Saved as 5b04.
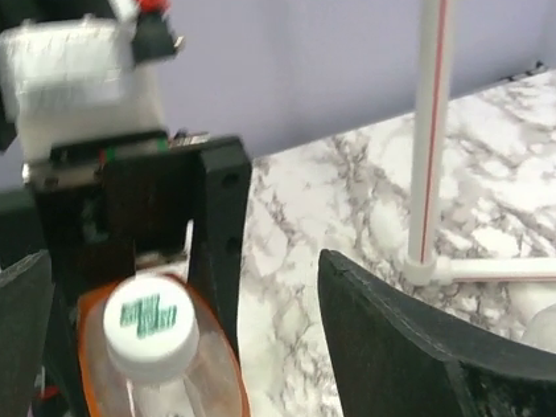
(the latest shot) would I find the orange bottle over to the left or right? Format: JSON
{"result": "left"}

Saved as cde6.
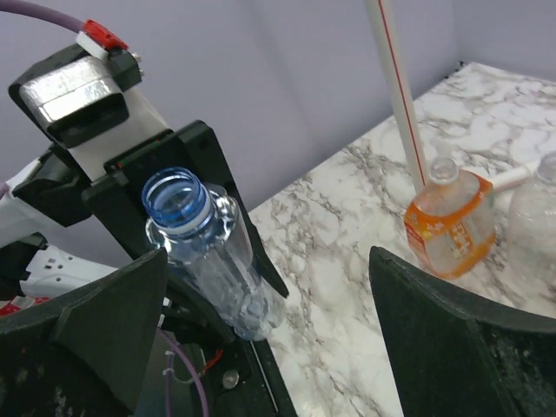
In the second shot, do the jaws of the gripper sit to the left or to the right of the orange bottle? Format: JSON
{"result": "left"}

